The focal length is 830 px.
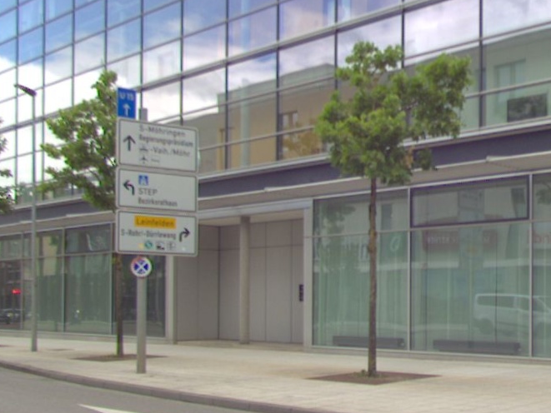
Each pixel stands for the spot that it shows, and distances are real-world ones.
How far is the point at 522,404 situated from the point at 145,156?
32.9ft

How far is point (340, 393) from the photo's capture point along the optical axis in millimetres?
14265

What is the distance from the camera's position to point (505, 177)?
18429mm

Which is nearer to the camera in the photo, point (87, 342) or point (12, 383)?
point (12, 383)

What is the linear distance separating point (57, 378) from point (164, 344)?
931 cm

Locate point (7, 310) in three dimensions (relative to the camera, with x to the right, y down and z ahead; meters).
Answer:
(-11.32, 4.47, 37.73)

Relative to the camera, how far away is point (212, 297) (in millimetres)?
29393

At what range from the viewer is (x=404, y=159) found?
52.7 feet

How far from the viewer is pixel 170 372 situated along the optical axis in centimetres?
1963

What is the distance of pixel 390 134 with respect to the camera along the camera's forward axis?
49.4ft

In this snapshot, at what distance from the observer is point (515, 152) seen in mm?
18373

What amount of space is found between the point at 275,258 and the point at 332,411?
601 inches

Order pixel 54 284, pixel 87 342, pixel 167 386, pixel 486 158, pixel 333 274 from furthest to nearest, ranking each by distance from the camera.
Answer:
pixel 54 284 → pixel 87 342 → pixel 333 274 → pixel 486 158 → pixel 167 386

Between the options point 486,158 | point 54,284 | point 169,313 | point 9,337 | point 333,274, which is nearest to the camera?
point 486,158

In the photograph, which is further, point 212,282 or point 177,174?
point 212,282

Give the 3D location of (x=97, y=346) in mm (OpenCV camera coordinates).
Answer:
(-6446, 5092, 31731)

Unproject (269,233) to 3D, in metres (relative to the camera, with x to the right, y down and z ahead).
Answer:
(-0.13, 0.87, 27.56)

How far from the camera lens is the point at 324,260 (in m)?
23.3

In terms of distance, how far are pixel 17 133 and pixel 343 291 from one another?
19826 mm

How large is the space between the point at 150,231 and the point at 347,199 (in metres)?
5.99

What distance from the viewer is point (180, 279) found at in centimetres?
2864

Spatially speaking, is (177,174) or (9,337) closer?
(177,174)

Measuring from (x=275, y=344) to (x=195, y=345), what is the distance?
9.84ft
